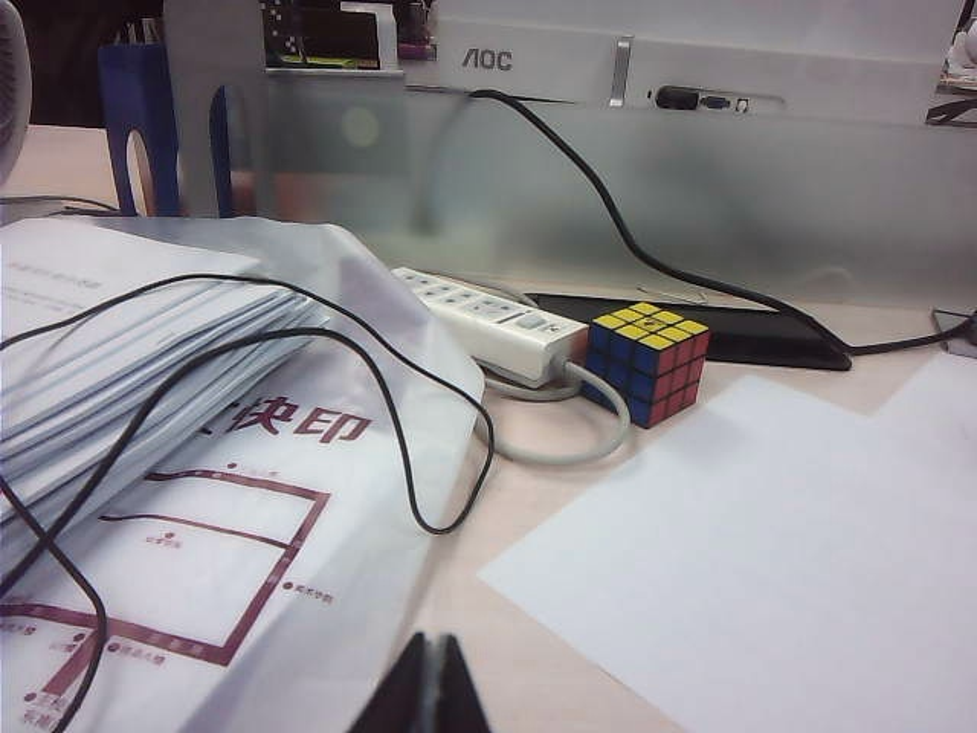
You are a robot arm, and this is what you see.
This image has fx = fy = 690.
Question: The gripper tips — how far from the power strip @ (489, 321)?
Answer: 39.8 cm

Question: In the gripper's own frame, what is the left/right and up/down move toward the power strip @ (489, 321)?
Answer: 0.3 cm left, 12.8 cm down

